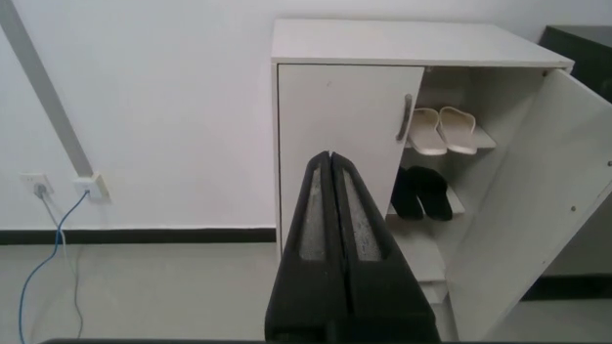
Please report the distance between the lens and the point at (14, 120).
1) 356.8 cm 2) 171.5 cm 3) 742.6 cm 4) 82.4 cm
4

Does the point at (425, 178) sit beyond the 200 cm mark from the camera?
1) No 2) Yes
1

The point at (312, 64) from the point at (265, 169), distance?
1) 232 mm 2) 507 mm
2

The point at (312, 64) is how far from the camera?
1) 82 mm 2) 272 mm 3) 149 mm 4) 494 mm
4

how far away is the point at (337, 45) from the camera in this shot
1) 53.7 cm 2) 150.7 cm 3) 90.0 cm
1

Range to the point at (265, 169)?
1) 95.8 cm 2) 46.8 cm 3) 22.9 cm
1

